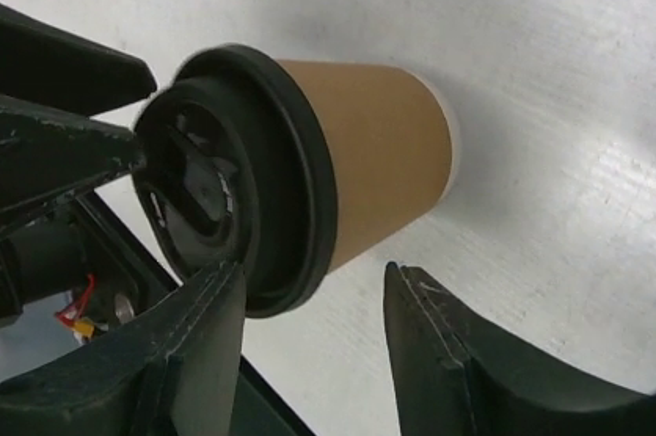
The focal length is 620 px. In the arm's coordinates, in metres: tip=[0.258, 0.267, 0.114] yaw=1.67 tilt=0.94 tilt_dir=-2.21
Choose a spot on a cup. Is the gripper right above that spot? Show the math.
Cup: at (368, 151)
Spot straight below the gripper: (529, 154)
Offset right in the image ≈ -0.021 m
Offset up in the image ≈ 0.010 m
Image right, in the arm's axes = (cos(yaw), sin(yaw)) = (cos(1.67), sin(1.67)) = (-0.099, 0.995)
Image up, in the arm's axes = (-sin(yaw), cos(yaw)) = (-0.995, -0.099)
Move = offset right × image right + offset up × image up = -0.021 × (-0.099, 0.995) + 0.010 × (-0.995, -0.099) = (-0.008, -0.022) m
Target = tip + move = (0.258, 0.267) + (-0.008, -0.022) = (0.250, 0.245) m
Distance to move = √((-0.008)² + (-0.022)²) = 0.023 m
Lined up (within 0.02 m)? 0.023 ≥ 0.02, so no
